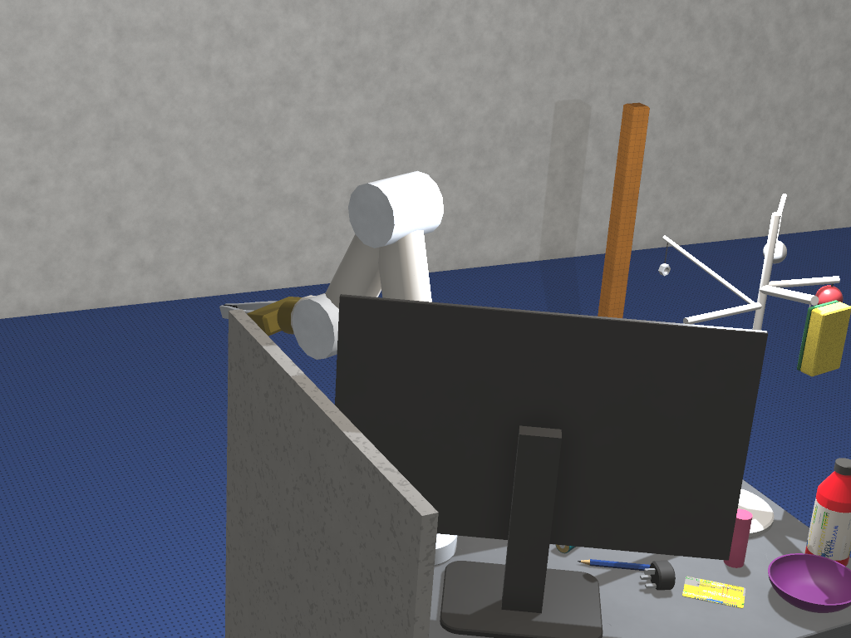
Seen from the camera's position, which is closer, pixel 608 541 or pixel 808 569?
pixel 608 541

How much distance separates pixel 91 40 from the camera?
168.27 inches

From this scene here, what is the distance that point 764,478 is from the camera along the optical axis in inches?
151.22

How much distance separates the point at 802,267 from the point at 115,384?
2.715 metres

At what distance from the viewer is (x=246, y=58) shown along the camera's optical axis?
4.505 m

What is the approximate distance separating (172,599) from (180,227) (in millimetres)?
1767

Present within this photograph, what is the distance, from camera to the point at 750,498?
2252 millimetres

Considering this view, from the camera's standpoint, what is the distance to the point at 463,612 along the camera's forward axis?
1.918 metres

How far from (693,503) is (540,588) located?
0.777 feet

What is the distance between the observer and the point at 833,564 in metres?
2.054

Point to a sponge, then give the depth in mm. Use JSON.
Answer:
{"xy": [823, 338], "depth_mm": 1962}

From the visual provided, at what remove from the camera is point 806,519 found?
3649mm

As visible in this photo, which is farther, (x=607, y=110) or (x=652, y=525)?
(x=607, y=110)

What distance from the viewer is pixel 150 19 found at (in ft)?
14.190

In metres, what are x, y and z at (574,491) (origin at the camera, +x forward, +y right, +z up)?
(1.882, 0.199, -0.230)

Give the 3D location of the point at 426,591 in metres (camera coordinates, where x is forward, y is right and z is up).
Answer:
(1.565, 0.001, -0.302)

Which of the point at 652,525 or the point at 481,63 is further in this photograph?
the point at 481,63

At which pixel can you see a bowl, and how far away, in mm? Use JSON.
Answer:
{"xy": [811, 582], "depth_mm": 2052}

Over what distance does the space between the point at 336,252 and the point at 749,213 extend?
177.4 cm
